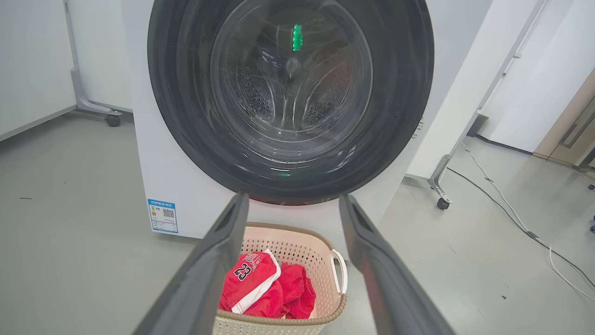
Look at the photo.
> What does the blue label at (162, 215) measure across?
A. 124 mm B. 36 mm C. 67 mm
C. 67 mm
